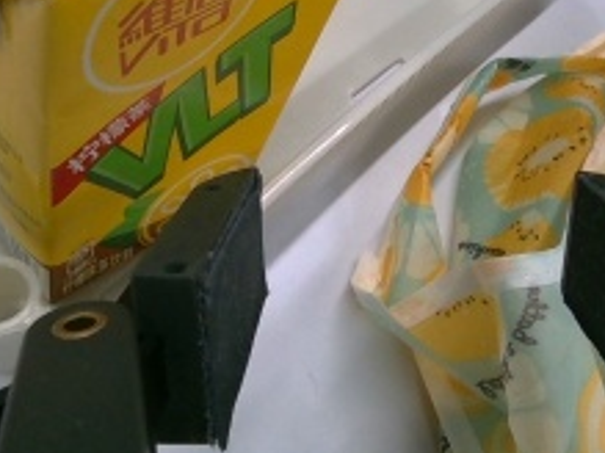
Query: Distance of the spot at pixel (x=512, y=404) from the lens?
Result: About 13 cm
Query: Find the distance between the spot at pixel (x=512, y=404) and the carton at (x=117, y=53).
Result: About 11 cm
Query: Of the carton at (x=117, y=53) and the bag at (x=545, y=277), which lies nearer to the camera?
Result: The carton
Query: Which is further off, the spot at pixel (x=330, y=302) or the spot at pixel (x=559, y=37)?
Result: The spot at pixel (x=559, y=37)
